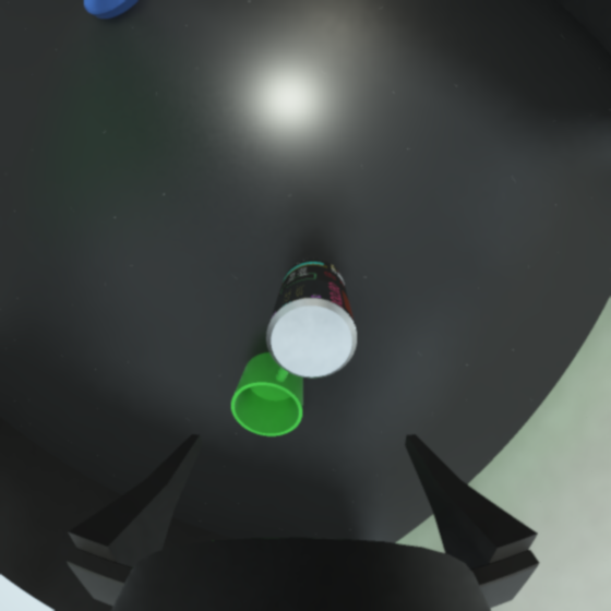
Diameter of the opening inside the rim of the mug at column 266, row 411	0.070 metres
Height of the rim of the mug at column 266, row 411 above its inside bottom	0.059 metres
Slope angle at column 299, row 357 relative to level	0°
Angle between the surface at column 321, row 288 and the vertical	0°
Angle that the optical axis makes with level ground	68°
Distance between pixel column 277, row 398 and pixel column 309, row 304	0.216 metres
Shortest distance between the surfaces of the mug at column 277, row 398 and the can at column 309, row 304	0.017 metres
